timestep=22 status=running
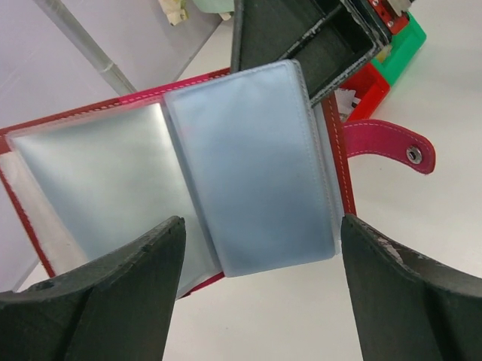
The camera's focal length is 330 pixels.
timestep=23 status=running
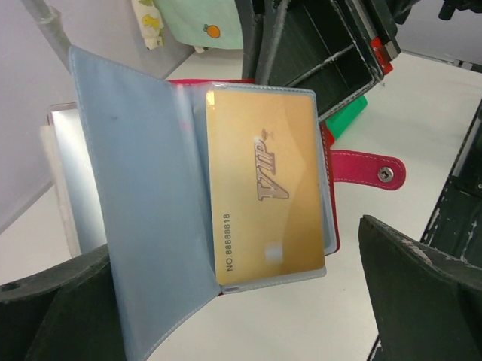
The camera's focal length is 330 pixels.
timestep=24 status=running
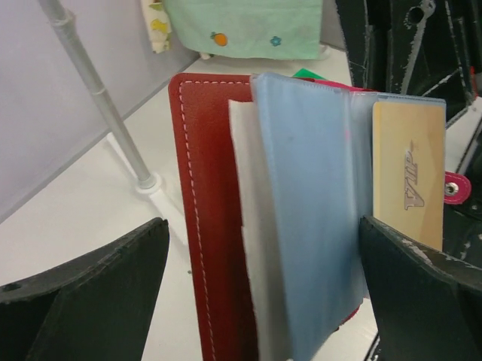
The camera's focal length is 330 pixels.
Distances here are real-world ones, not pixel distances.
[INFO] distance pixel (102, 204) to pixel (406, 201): 25.3 inches.
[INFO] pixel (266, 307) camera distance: 4.1 inches.
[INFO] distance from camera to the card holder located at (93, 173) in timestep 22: 5.5 inches.
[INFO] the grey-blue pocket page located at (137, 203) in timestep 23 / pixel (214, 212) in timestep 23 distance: 1.3 inches.
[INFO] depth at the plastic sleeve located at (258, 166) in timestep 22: 5.5 inches.
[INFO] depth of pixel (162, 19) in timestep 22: 29.2 inches.
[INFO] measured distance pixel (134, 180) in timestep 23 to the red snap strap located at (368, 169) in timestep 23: 5.5 inches.
